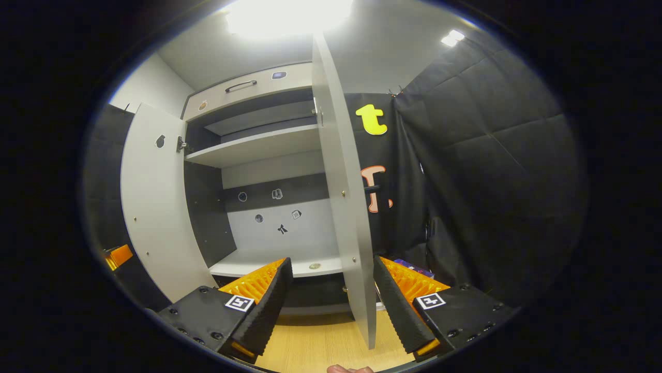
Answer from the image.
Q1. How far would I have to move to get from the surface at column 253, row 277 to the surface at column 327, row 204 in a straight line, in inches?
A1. approx. 22.2 in

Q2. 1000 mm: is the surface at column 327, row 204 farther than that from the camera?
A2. nope

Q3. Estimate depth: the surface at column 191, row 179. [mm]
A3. approx. 400 mm

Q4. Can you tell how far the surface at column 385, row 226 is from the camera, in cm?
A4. approx. 97.6 cm

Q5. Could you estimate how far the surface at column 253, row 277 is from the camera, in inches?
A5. approx. 3.9 in

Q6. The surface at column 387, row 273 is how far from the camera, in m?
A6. approx. 0.105 m

